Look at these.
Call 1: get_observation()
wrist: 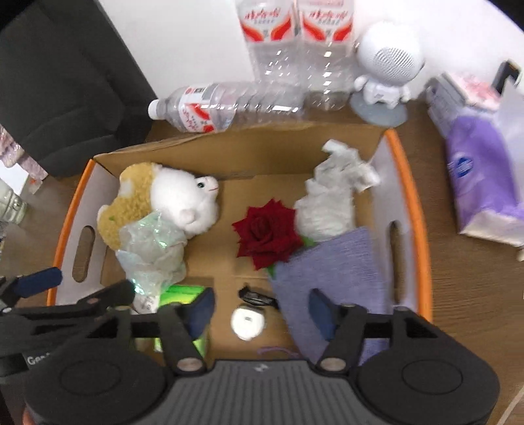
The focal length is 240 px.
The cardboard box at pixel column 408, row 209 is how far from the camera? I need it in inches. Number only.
6
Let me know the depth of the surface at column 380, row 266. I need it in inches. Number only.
8
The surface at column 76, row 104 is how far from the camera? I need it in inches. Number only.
8
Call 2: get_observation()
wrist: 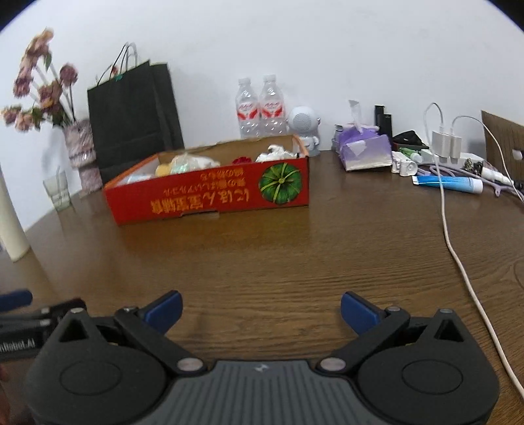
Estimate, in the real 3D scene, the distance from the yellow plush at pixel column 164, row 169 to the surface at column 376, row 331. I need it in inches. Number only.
19
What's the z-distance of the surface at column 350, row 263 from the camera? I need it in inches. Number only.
9
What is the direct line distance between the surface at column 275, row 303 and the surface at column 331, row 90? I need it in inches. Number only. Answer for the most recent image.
24
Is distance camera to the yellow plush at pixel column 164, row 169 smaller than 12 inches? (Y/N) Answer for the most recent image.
N
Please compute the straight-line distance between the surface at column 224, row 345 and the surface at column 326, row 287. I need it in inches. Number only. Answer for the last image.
4
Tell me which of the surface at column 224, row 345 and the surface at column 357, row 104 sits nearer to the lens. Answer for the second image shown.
surface at column 224, row 345
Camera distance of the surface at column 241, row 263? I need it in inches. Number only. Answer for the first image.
9
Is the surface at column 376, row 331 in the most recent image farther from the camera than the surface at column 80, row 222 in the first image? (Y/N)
N
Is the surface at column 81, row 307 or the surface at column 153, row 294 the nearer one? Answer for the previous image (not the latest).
surface at column 81, row 307
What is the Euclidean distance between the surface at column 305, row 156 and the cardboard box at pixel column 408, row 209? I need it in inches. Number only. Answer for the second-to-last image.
5
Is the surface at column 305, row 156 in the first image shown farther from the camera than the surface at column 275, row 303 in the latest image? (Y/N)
Y
